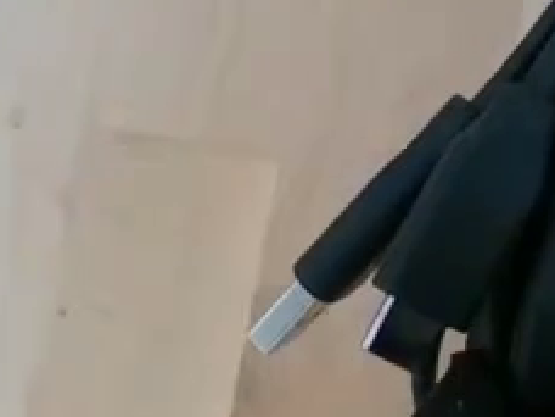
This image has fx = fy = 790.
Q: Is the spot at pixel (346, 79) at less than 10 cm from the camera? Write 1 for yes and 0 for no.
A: 0
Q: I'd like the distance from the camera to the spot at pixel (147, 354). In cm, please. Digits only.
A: 18.0
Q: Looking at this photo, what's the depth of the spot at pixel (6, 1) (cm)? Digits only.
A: 20.6
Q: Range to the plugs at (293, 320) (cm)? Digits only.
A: 11.0
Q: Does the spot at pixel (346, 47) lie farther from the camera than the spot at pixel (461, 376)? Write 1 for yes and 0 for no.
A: 1
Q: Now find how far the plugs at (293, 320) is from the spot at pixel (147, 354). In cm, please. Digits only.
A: 7.8
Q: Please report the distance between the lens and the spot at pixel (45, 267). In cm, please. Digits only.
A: 19.2
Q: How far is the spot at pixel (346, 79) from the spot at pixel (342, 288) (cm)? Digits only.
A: 8.3
